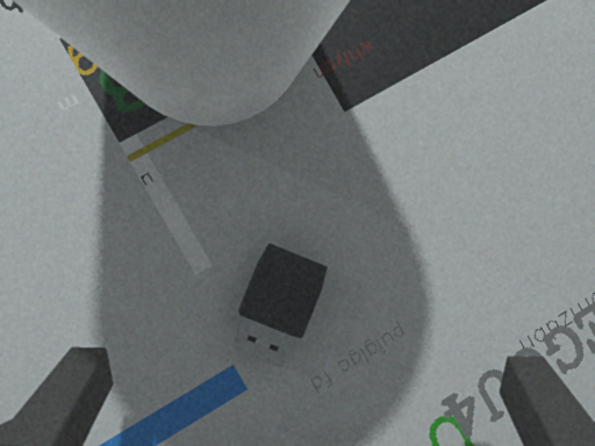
Prompt: How far apart, point to point, are the point at (123, 443) and the plug located at (278, 304)? Answer in millimetres.
Response: 54 millimetres.

Prompt: Need depth of the plug located at (278, 304) from the camera. Answer in millimetres.
Response: 131 millimetres.

Prompt: In this picture, how far from the camera is the point at (504, 50)? Answer in millimetres.
Response: 149 millimetres.

Prompt: How far does the point at (123, 443) lie from the point of view of this shot? Answer in millimetres.
Response: 133 millimetres.

Prompt: If you measured straight from the point at (246, 410) to the point at (510, 241) with a ruler, what would you get? Answer in millimetres.
Response: 88 millimetres.

Prompt: What's the camera's distance to the point at (510, 241)? Answer in millimetres.
Response: 147 millimetres.

